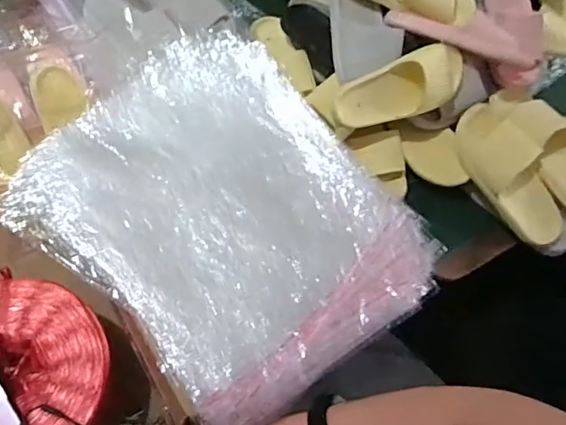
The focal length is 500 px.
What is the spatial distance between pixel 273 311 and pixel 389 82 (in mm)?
520

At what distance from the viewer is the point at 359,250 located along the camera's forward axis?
1.974ft

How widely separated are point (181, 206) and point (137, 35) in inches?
21.38

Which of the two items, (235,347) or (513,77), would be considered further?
(513,77)

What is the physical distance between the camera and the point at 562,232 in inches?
39.45

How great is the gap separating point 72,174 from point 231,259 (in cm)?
21.7

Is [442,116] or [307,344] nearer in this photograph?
[307,344]

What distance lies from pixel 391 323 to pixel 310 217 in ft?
0.53

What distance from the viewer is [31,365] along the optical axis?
635 millimetres

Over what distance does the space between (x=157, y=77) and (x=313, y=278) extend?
333mm

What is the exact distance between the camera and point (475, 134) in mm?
975

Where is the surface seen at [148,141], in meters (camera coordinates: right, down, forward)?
(-0.172, -0.091, 0.630)

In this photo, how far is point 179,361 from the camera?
51.5cm

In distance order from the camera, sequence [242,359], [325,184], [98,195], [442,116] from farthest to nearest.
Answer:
[442,116] → [325,184] → [98,195] → [242,359]

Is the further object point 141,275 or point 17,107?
point 17,107

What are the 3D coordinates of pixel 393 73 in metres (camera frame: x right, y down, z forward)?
(0.186, -0.237, 0.897)

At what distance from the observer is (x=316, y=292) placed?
0.57m

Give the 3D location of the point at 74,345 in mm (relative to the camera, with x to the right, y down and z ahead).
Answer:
(-286, 182, 657)

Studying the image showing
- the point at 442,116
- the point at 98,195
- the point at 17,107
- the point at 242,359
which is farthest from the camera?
the point at 442,116

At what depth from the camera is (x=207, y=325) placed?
0.54m

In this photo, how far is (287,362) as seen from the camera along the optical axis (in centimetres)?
53.2

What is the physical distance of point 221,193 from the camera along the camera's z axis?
2.029 feet

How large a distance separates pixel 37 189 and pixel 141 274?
16.1 cm
